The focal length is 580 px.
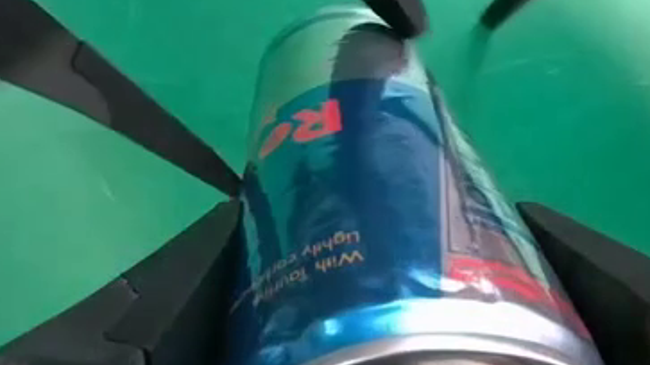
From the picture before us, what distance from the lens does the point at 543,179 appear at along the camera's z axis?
32.5 centimetres

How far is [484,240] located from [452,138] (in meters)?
0.028

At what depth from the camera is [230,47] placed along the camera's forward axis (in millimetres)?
320

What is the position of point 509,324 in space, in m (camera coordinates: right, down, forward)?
(0.021, 0.016, 0.065)

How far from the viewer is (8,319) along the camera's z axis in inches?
11.16

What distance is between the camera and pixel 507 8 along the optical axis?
313 mm

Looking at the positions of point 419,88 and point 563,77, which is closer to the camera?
point 419,88

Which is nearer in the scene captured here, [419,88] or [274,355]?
[274,355]

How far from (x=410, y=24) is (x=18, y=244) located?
236 mm

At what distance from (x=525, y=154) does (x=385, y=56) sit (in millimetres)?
227

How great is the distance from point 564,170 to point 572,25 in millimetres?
92

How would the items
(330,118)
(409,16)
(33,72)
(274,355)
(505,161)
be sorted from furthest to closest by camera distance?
(505,161), (409,16), (33,72), (330,118), (274,355)

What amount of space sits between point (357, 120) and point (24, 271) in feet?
0.819

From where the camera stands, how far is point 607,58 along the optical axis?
0.344 m

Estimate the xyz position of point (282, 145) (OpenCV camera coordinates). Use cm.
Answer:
(-0.7, -0.6, 10.0)

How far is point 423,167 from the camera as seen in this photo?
3.42 inches

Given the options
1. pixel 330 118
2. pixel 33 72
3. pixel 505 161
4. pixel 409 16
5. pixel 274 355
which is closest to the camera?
pixel 274 355

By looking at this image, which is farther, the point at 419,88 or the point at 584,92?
the point at 584,92

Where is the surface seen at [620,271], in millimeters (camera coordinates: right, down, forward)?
(39, 12, 77)

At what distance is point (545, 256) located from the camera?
0.088 m

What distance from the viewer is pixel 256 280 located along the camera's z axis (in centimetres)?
7.8

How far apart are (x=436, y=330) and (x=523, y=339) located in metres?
0.010

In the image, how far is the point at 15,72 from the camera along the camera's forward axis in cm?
11.9
